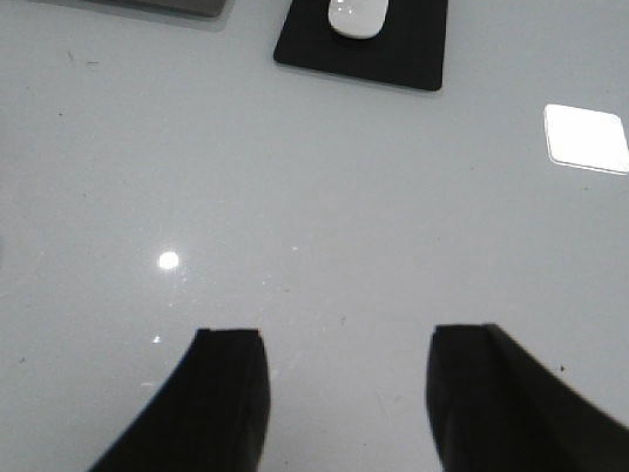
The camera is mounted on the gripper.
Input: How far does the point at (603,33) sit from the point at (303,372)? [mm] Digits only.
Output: 511
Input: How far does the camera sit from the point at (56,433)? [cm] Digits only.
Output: 34.4
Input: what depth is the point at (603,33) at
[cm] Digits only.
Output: 62.1
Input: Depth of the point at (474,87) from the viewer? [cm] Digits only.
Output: 55.1
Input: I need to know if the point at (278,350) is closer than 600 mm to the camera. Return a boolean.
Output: True
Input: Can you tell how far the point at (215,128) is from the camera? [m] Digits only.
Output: 0.491
